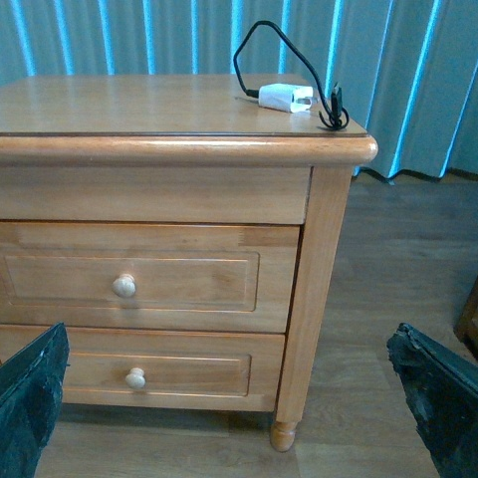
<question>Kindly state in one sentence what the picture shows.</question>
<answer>The picture shows a wooden chest of drawers with a small white device and its black cable on top, viewed from between two dark gripper fingers.</answer>
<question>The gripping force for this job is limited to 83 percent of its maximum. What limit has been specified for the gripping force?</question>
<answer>The gripping force is limited to 83 percent of its maximum.</answer>
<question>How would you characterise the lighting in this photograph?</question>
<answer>The lighting is moderate, with brighter light showing through in vertical strips at the curtains.</answer>
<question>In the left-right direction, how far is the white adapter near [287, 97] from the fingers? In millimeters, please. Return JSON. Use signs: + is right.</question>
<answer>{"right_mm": 90}</answer>
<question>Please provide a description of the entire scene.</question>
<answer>A light wooden cabinet with round knobs on its drawers stands on a grey-brown wood-look floor in front of blue-green curtains. A white device with a black cable rests on top of the cabinet near its right corner. Two dark gripper fingers are visible at the lower left and right edges of the view.</answer>
